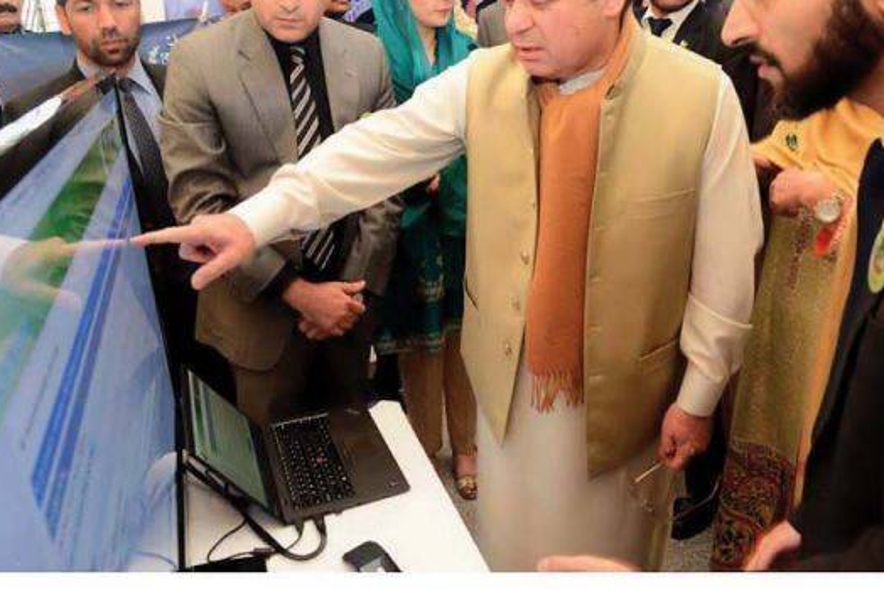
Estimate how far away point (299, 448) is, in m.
0.996
